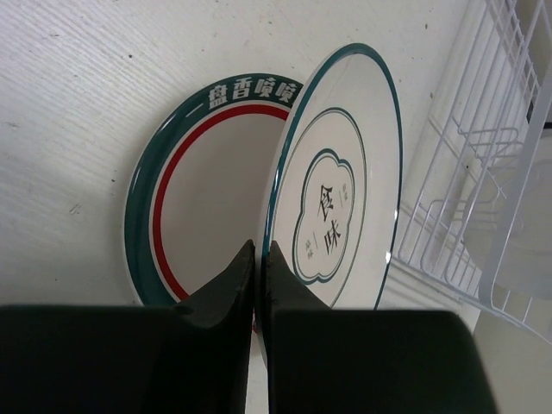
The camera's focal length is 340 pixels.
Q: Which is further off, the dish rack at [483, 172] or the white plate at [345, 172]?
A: The dish rack.
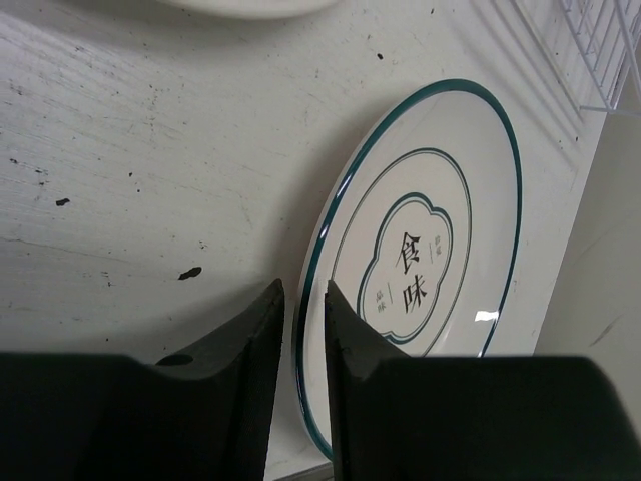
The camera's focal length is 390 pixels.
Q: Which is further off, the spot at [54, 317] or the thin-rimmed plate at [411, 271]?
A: The thin-rimmed plate at [411, 271].
